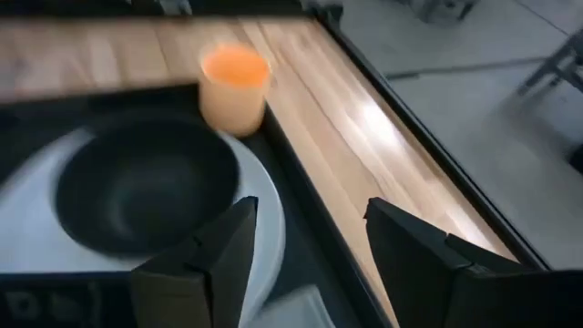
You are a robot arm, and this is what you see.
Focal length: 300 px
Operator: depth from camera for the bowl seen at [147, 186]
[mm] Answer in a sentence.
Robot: I'd say 330 millimetres.
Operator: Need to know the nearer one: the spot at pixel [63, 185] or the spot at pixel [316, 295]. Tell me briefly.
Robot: Should be the spot at pixel [63, 185].
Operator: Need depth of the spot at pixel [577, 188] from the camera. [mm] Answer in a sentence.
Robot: The camera is 2174 millimetres from the spot at pixel [577, 188].
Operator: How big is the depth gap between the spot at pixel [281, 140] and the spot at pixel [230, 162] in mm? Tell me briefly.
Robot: Around 108 millimetres, I think.
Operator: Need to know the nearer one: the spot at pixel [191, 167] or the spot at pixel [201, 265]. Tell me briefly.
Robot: The spot at pixel [201, 265], by the look of it.
